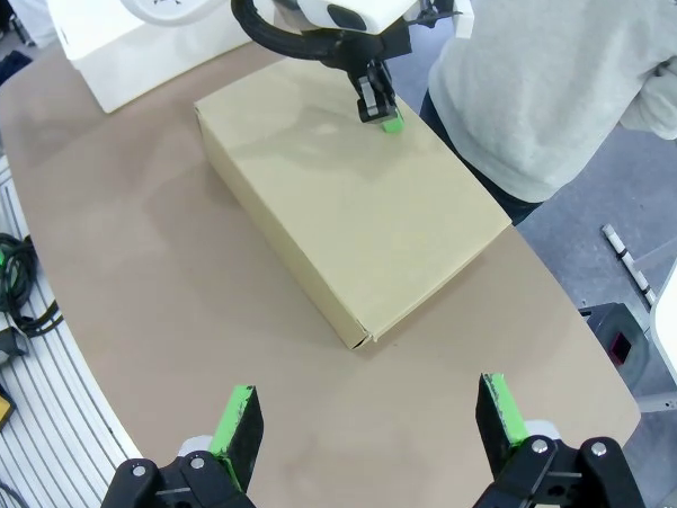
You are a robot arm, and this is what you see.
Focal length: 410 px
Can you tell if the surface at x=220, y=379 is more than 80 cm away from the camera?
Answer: no
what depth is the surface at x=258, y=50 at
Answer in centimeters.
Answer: 64 cm
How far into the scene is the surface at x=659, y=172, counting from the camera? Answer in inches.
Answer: 73 in
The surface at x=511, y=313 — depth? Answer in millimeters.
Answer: 528 mm
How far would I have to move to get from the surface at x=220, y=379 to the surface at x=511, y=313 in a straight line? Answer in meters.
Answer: 0.39 m
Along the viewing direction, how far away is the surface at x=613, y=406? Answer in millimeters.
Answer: 496 mm
